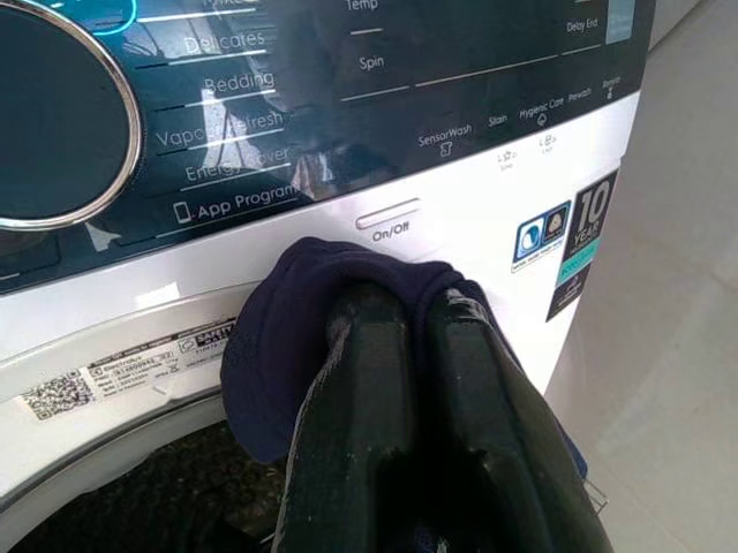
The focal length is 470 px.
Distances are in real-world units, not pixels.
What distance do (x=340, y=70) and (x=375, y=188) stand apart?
0.05 metres

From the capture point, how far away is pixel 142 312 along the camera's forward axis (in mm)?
163

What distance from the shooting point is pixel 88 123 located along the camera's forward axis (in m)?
0.12

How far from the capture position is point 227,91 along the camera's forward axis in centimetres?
14.1

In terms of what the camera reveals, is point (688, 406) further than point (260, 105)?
Yes

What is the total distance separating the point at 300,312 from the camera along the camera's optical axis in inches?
4.57

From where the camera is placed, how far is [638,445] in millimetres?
517

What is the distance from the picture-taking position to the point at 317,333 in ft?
0.37

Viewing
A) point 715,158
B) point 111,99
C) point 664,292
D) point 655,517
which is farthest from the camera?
point 655,517

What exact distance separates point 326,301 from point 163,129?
0.245 ft

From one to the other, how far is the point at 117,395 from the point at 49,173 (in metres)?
0.10

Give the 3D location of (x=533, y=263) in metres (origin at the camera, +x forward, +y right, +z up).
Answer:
(0.275, 0.094, 0.005)

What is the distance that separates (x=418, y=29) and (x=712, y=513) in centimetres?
55.0

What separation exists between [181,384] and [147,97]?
0.13 meters

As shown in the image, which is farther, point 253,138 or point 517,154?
point 517,154

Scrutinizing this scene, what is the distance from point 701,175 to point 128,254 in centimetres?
39.8

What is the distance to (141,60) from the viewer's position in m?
0.12

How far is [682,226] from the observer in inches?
15.27

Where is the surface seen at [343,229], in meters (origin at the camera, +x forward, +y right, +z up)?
(0.184, -0.012, 0.016)

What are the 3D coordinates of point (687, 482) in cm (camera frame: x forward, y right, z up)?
(47.5, 32.4, -21.9)

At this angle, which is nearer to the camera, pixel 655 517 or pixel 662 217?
pixel 662 217

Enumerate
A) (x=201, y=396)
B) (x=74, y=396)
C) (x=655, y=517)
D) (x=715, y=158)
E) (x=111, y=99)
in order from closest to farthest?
(x=111, y=99) → (x=74, y=396) → (x=201, y=396) → (x=715, y=158) → (x=655, y=517)

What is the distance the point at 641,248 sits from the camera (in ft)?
1.40
